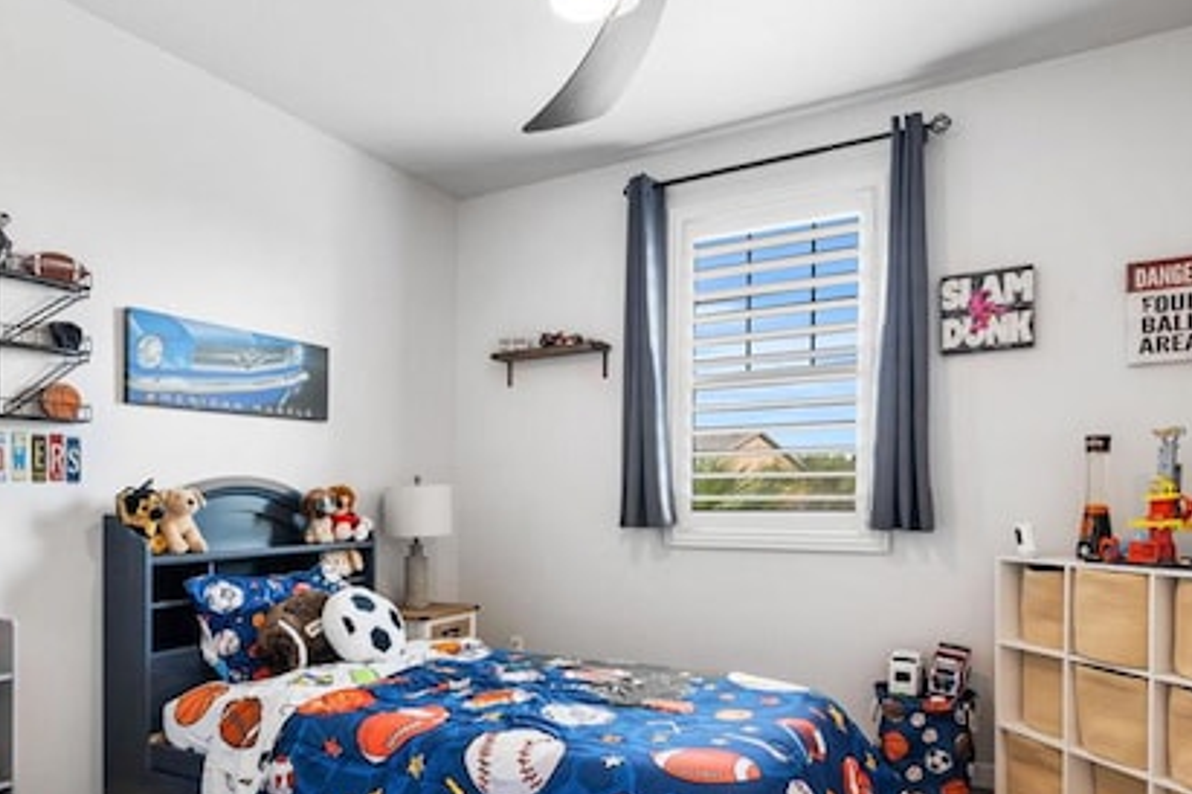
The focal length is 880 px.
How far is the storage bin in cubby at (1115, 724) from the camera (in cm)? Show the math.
Opposite edges: (1111, 672), (1111, 762)
Actual size: about 30.5 cm
Apparent size = 762 - 672 = 90 px
Distance = focal length * actual size / apparent size = 880 * 30.5 / 90 = 298.2 cm
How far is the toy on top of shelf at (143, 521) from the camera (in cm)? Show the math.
Opposite edges: (148, 478), (157, 554)
Actual size: about 27.4 cm
Apparent size = sqrt((157 - 148)^2 + (554 - 478)^2) = 77 px
Distance = focal length * actual size / apparent size = 880 * 27.4 / 77 = 313.1 cm
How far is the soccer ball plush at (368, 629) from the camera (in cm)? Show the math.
Opposite edges: (320, 623), (404, 623)
Actual size: about 31.5 cm
Apparent size = 404 - 320 = 84 px
Distance = focal length * actual size / apparent size = 880 * 31.5 / 84 = 330.0 cm
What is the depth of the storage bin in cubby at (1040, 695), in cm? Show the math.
Opposite edges: (1041, 655), (1040, 732)
Actual size: about 28.9 cm
Apparent size = sqrt((1041 - 1040)^2 + (732 - 655)^2) = 77 px
Distance = focal length * actual size / apparent size = 880 * 28.9 / 77 = 330.3 cm
